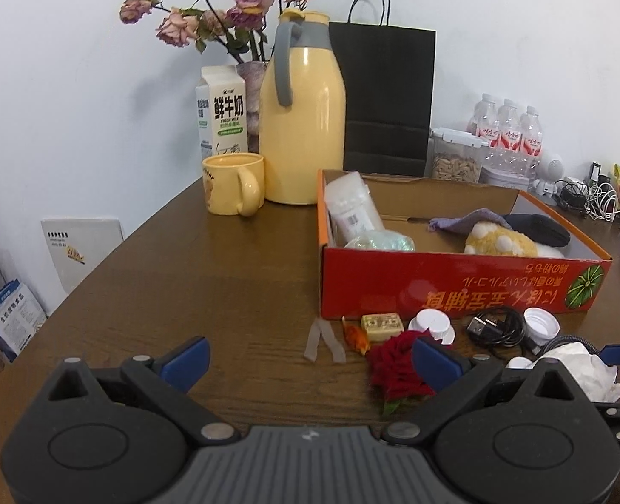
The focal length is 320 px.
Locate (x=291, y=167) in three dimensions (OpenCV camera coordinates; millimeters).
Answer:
(-28, -128, 473)

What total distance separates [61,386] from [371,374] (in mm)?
194

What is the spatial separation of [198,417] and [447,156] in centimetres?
62.2

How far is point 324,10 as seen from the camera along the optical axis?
54.8cm

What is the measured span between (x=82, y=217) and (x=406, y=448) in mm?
1123

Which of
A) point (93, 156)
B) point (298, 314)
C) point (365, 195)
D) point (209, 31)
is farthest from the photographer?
point (93, 156)

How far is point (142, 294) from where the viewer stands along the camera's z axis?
0.293 metres

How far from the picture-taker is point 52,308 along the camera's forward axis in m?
1.092

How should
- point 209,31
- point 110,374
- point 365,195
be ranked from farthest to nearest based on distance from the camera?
1. point 209,31
2. point 365,195
3. point 110,374

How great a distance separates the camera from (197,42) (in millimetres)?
450

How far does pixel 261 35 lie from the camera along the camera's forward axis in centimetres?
47.0

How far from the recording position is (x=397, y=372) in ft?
0.618

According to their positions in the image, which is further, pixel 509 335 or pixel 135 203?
pixel 135 203

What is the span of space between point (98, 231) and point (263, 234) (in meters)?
0.771

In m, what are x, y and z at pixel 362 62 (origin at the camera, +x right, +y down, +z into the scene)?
(0.098, -0.358, 0.517)

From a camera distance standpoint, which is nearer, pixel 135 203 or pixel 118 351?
pixel 118 351

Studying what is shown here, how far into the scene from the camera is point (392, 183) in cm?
43.5

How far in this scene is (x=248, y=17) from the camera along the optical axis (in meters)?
0.414

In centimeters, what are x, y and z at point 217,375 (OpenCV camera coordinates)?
(-6.8, 9.0, 21.4)

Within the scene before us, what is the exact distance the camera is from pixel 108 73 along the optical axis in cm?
63.4

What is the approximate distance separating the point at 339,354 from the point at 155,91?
76.8 cm

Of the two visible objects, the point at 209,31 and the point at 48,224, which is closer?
the point at 209,31

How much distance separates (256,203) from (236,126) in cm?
21.2
